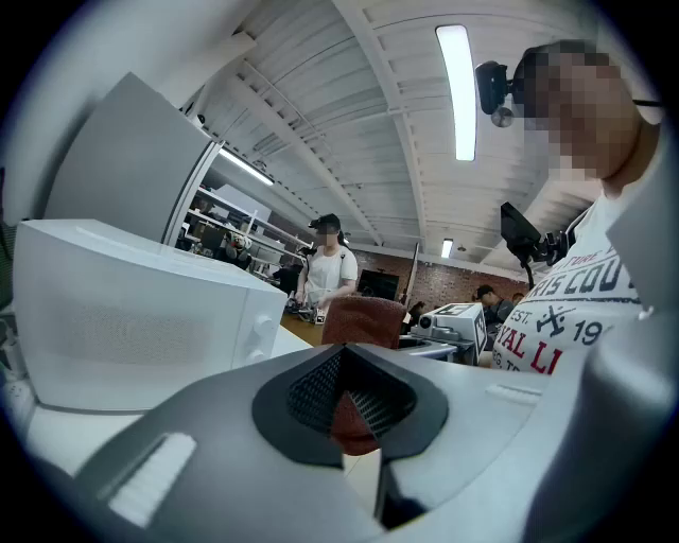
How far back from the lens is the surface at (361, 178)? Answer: 2.67 meters
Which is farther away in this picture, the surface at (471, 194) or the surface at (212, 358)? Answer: the surface at (471, 194)
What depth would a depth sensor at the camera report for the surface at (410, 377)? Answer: 0.06 meters
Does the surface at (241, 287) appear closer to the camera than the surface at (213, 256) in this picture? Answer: yes
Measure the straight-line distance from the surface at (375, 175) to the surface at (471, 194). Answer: 1.62 meters
